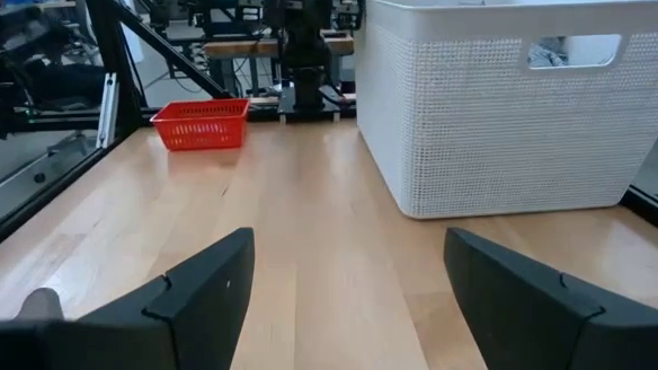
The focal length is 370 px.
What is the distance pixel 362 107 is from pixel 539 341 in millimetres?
557

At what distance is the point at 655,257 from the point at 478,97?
228 millimetres

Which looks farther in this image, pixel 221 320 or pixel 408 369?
pixel 408 369

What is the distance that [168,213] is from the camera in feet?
1.420

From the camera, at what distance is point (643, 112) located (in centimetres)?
35.8

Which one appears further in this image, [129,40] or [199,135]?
[129,40]

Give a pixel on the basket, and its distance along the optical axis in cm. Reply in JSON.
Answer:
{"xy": [201, 123], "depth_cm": 58.5}

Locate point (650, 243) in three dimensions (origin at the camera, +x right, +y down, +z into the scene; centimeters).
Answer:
(32.0, 5.8, 37.0)

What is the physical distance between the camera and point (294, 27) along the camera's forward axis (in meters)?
0.538

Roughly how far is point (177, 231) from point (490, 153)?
341 mm

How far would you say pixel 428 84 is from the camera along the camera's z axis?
0.323 metres

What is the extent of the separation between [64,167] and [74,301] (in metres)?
0.331

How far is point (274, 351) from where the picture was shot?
0.868 ft

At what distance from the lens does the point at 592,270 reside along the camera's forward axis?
336 millimetres

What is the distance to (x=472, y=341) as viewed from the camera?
0.271 m

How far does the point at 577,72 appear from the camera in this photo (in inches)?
12.94

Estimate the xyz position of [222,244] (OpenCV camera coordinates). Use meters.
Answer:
(-0.027, 0.015, 0.092)

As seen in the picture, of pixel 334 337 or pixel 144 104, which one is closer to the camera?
pixel 334 337
